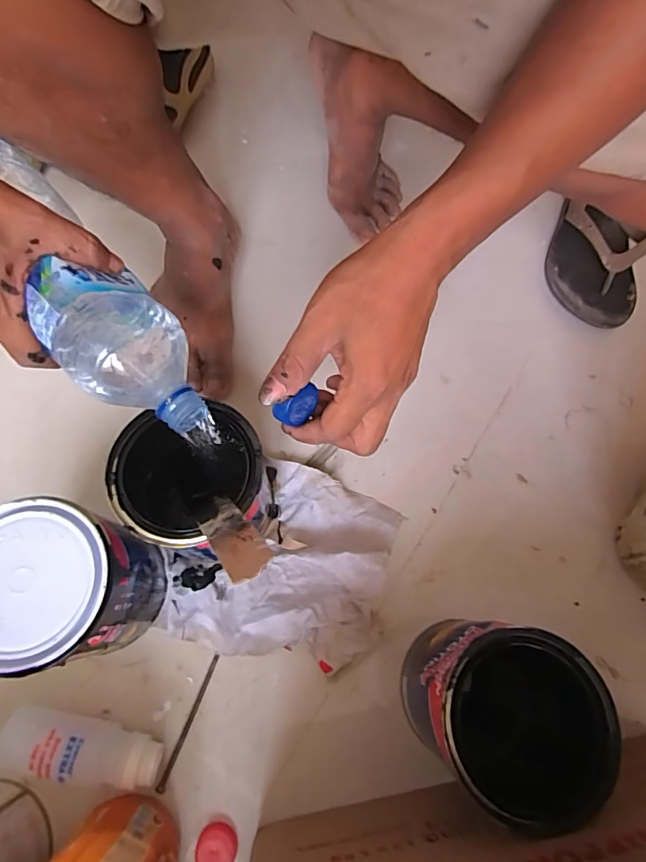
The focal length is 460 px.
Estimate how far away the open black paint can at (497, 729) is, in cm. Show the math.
Opposite edges: (409, 723), (620, 723)
Physical size ≈ 15.6 cm
Size in the image = 620 − 409 = 211 px
Distance = focal length × physical size ÷ size in the image = 460 × 15.6 ÷ 211 = 34.0 cm
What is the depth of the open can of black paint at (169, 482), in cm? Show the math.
Opposite edges: (104, 474), (263, 474)
Physical size ≈ 13.1 cm
Size in the image = 263 − 104 = 159 px
Distance = focal length × physical size ÷ size in the image = 460 × 13.1 ÷ 159 = 37.9 cm
